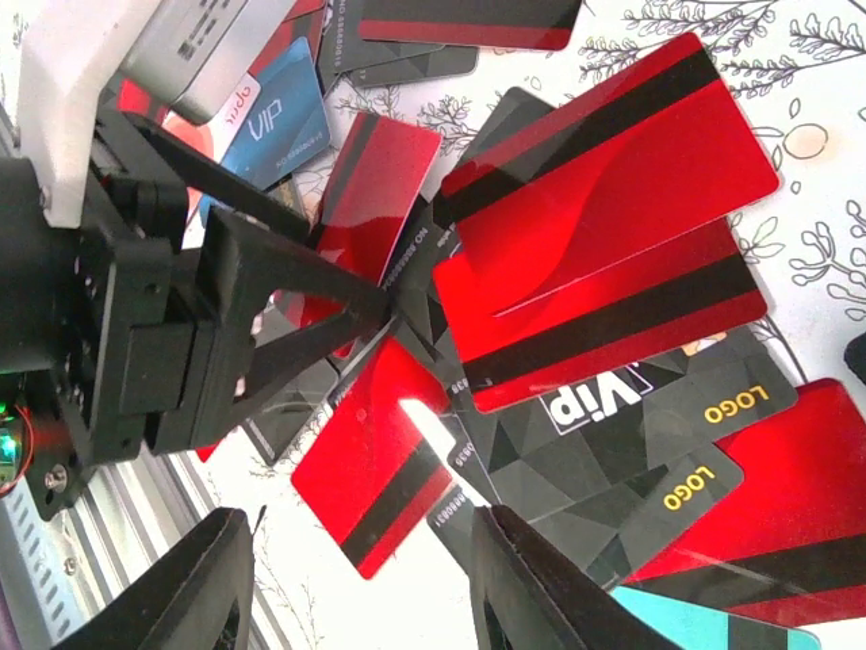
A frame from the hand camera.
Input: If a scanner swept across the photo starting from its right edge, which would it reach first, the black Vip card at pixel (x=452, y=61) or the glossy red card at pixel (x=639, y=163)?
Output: the glossy red card
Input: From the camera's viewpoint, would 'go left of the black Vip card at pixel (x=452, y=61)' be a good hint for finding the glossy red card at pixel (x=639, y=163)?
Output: no
